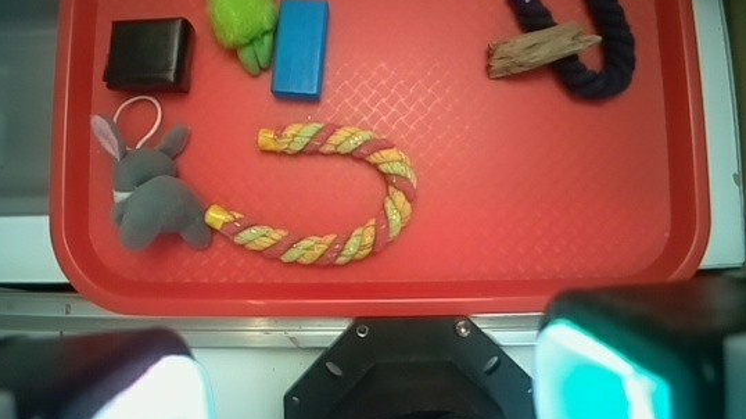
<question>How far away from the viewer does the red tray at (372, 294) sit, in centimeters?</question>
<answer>Maybe 26.2 centimeters.</answer>
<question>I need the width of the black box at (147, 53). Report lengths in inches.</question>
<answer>My estimate is 1.9 inches.</answer>
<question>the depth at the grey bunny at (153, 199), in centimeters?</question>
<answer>It's roughly 24.4 centimeters from the lens.</answer>
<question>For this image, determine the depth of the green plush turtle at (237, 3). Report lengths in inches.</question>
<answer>Roughly 10.1 inches.</answer>
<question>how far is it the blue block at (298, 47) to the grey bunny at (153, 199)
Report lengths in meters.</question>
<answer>Straight line: 0.118 meters.</answer>
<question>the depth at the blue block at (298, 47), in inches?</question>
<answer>That's 10.5 inches.</answer>
